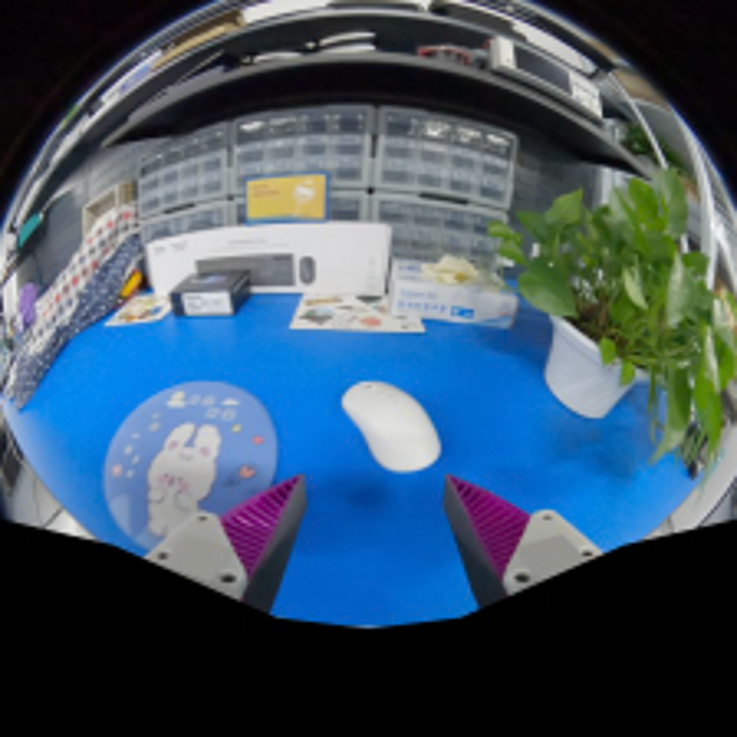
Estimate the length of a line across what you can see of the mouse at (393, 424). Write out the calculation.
True size ≈ 5.8 cm
Edges: (367, 441), (420, 408)
Size in pixels = √((420 - 367)² + (441 - 408)²) = 62 px
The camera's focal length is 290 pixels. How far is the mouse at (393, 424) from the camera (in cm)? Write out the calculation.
Depth = focal length × true size / size in pixels = 290 × 5.8 / 62 = 27.1 cm
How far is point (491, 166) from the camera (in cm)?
41.7
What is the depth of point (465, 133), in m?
0.38
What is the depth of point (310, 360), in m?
0.37
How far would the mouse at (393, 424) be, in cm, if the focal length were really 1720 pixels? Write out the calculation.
Depth = focal length × true size / size in pixels = 1720 × 5.8 / 62 = 160.9 cm
